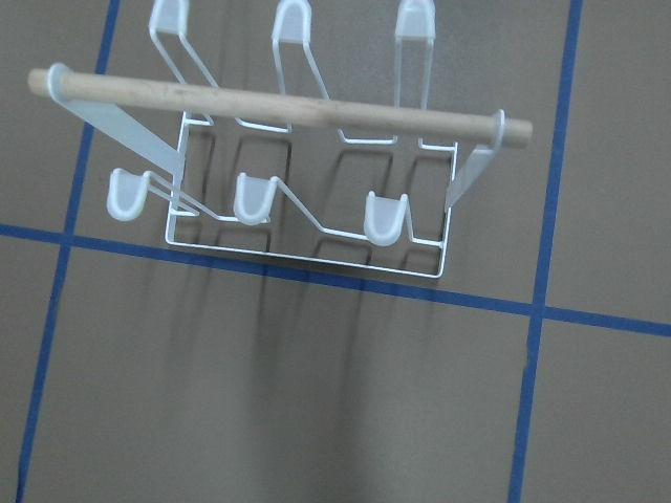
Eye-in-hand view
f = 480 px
For this image, determine the depth of point (x=491, y=50). Answer in cm. Answer in a sentence.
Answer: Point (x=491, y=50) sits 40.5 cm from the camera.
Please tell me the depth of point (x=356, y=60) as seen from the camera. Answer in cm. Answer in a sentence.
Answer: The distance between the lens and point (x=356, y=60) is 41.3 cm.
how far apart point (x=356, y=60) and point (x=12, y=480)
Answer in cm. Tell me briefly.
Answer: Straight-line distance, point (x=356, y=60) to point (x=12, y=480): 46.0 cm.
